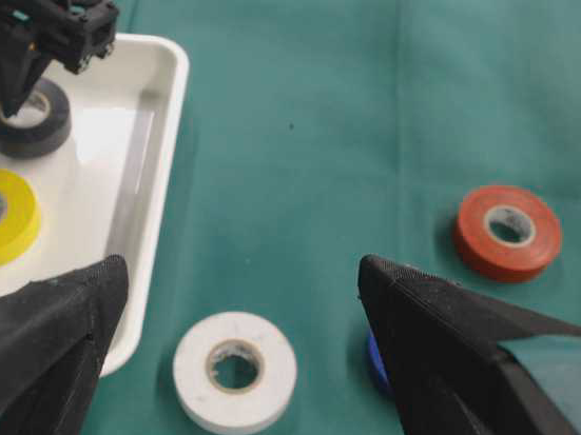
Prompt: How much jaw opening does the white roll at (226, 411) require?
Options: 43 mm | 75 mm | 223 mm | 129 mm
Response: 75 mm

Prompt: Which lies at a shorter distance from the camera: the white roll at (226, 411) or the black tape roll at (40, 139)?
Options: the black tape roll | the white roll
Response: the white roll

